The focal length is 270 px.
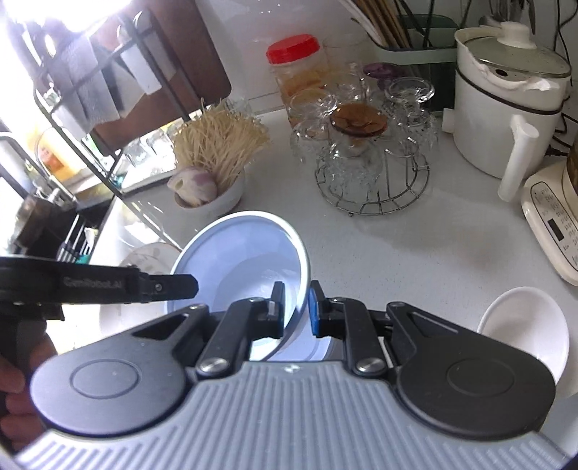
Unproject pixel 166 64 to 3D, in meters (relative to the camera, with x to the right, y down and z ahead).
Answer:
(-0.220, -0.274, 0.366)

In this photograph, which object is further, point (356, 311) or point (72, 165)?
point (72, 165)

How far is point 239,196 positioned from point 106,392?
35.7cm

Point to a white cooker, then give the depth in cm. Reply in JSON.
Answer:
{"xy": [506, 98], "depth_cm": 20.9}

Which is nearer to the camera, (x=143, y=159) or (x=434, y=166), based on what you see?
(x=434, y=166)

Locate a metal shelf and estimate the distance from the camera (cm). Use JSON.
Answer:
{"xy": [146, 55], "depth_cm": 30.5}

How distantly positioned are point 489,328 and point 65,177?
116.5cm

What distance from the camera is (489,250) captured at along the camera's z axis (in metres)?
0.26

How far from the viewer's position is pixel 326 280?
1.003ft

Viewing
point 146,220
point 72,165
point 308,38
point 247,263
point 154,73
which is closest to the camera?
point 247,263

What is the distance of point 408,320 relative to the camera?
0.07m

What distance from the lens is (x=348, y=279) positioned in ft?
0.98

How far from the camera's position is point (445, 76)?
0.34 m

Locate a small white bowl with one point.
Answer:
(527, 325)

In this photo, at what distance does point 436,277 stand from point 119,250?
54.7cm

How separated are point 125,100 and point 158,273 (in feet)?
1.04

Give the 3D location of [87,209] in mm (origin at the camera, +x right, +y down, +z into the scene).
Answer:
(-636, -37, 643)

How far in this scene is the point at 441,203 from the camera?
31.7 centimetres

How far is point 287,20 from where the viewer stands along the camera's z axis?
0.38 m

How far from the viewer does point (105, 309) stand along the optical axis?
315mm
